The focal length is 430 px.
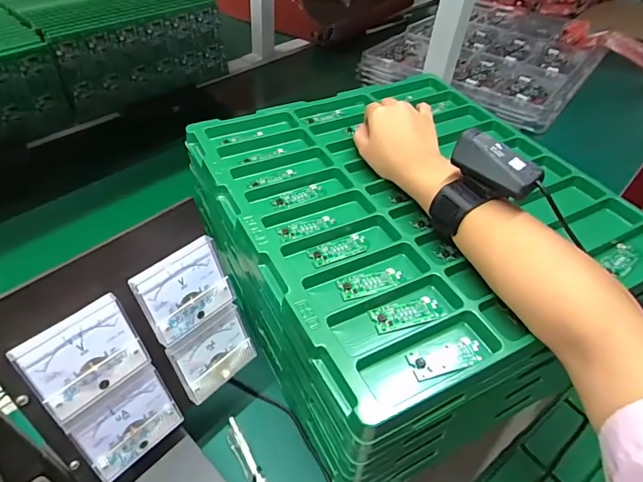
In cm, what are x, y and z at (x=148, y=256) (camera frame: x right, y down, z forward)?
(-11.9, 1.1, 29.1)

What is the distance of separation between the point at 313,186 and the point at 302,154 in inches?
2.11

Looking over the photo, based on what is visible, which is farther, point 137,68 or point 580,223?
point 137,68

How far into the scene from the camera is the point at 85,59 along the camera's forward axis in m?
0.666

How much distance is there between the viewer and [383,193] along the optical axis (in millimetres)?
460

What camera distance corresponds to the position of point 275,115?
1.765 ft

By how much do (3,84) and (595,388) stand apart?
76.5 cm

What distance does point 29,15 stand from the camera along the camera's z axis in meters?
0.684

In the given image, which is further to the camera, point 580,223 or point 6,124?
point 6,124

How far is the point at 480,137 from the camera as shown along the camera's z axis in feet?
1.179

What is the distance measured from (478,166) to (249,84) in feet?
2.745

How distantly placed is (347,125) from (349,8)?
962mm

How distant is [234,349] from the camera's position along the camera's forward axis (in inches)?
14.00

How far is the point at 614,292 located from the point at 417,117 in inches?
10.00

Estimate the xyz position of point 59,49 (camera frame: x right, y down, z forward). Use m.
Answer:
(-0.397, -0.291, 0.636)

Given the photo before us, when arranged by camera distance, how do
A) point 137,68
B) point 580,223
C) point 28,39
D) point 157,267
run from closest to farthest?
point 157,267, point 580,223, point 28,39, point 137,68

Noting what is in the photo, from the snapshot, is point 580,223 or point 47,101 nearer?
point 580,223

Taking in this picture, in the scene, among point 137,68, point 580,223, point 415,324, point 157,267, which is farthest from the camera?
point 137,68

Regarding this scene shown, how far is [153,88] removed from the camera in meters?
0.754

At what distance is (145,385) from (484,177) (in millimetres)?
308

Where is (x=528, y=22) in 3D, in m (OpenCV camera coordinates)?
(0.571, -0.604, 1.208)

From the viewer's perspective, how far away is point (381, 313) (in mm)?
349

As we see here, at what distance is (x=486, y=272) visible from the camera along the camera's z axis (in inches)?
14.02
